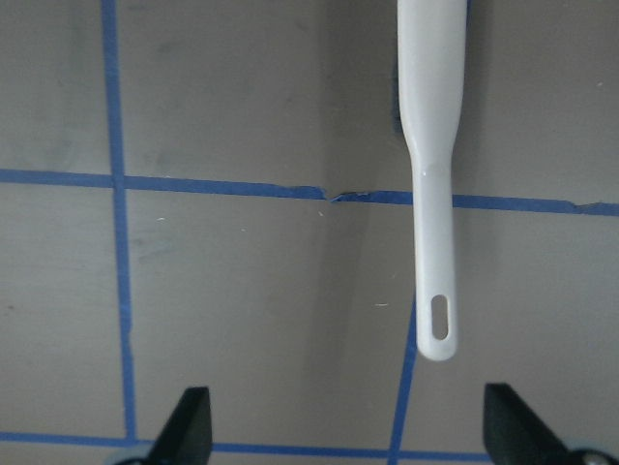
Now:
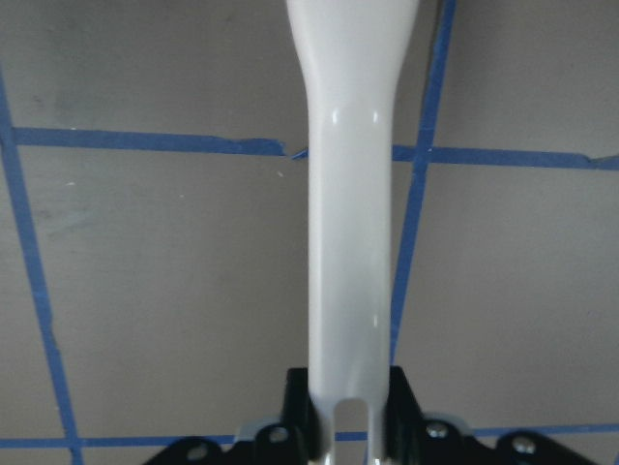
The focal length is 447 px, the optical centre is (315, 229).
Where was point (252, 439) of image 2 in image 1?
on the gripper
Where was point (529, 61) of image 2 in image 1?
[517, 129]
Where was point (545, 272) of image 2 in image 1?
[545, 303]
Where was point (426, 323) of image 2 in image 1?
hidden
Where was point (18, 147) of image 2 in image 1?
[126, 190]
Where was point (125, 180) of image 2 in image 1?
[202, 216]
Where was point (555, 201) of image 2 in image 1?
[548, 241]
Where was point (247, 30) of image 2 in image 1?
[300, 107]
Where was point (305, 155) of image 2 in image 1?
[341, 199]
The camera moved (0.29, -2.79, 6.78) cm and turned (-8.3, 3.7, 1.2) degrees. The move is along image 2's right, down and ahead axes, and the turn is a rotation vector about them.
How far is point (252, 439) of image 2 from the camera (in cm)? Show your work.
In image 1: it moves with the camera, so can't triangulate
Estimated depth ≈ 11.2 cm
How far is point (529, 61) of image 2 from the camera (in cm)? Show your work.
In image 1: (517, 129)
Lens distortion: small
Without the rotation = (517, 129) rotated by (8.3, -3.7, -1.2) degrees = (488, 58)
Shift in x = 488 − 529 = -41 px
Pixels from centre = 488 − 315 = 173 px
Depth = (focal length × move right − pixels from centre × move ahead) / shift = (447 × 0.29 − 173 × 6.78) / (-41) = (129.63 − 1172.94) / (-41) = -1043.31 / (-41) = 25.4 cm
